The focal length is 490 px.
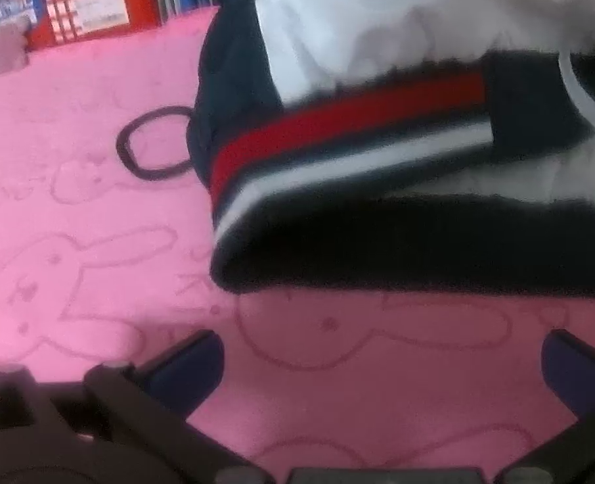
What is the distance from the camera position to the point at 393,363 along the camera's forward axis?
0.165 metres

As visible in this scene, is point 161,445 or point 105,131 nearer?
point 161,445

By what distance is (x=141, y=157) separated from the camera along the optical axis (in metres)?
0.279

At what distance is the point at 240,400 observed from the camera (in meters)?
0.163

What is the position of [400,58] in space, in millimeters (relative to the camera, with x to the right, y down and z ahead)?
(38, -71, 178)

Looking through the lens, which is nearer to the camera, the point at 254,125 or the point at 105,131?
the point at 254,125

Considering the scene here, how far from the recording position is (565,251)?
0.587 feet

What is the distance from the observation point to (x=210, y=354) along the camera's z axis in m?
0.132

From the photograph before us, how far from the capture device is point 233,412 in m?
0.160

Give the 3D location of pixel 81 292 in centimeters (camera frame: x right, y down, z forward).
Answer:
(-9.8, 2.3, 20.7)

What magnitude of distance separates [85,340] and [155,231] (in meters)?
0.065

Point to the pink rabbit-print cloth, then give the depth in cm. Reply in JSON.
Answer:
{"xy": [57, 266], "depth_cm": 22.2}

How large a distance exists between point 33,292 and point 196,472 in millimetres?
182

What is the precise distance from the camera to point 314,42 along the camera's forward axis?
179 mm

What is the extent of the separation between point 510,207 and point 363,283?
0.071 metres

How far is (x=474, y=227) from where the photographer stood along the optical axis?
0.192 m

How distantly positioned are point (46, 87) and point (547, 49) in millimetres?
405

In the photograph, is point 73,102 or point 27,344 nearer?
point 27,344

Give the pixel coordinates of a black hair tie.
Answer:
[153,146]
